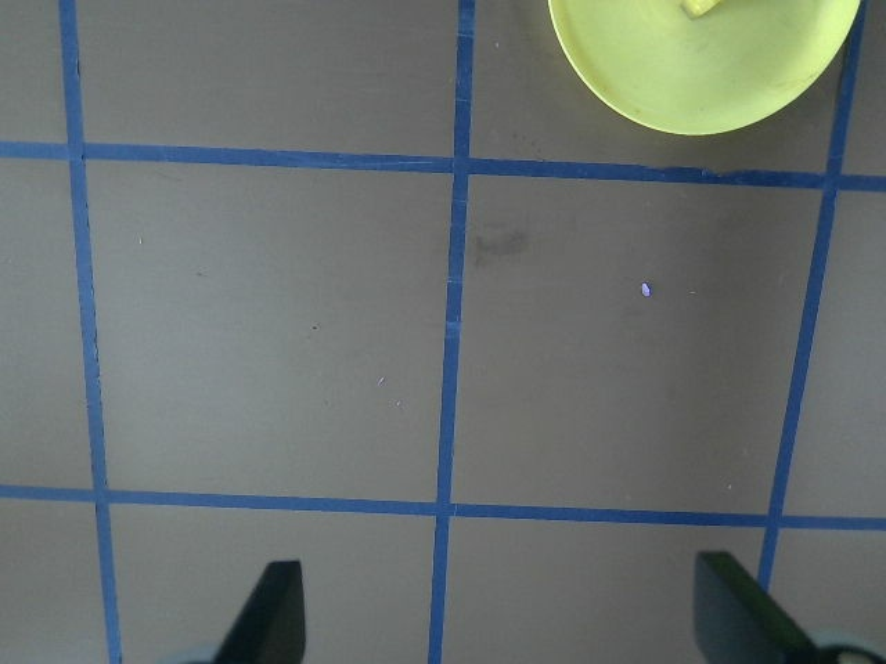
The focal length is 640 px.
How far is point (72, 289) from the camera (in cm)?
42.5
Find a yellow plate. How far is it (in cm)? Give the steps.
Position in the image: (705, 69)
Edge pixels: (573, 68), (825, 68)
Span in pixels = 825 - 573 = 252 px
True span ~ 14.8 cm
Distance from the camera = focal length * true span / span in pixels = 640 * 14.8 / 252 = 37.6 cm
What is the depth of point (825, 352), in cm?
43.4
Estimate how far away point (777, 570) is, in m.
0.472
